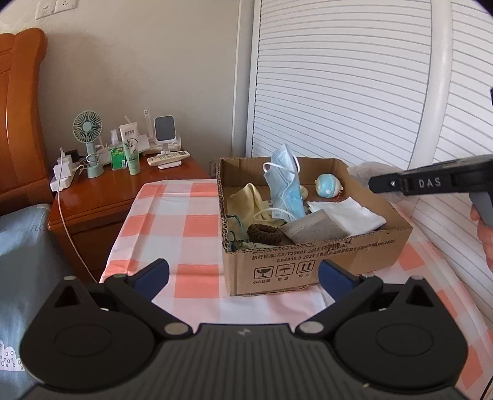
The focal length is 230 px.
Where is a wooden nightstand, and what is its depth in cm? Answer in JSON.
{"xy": [96, 204], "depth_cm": 49.6}
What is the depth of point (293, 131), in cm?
78.4
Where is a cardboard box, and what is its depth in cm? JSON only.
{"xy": [290, 267], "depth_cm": 23.8}
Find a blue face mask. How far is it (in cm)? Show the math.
Location: (281, 177)
Endpoints: (268, 185), (299, 181)
Size in pixels = √((299 − 268)² + (185 − 181)²) = 31 px
Actual size ≈ 5.0 cm
Depth = focal length × actual size ÷ size in pixels = 230 × 5.0 ÷ 31 = 37.1 cm
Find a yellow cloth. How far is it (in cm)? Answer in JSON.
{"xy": [245, 203], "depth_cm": 35.3}
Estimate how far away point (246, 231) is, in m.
0.315
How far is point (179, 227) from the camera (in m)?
0.361
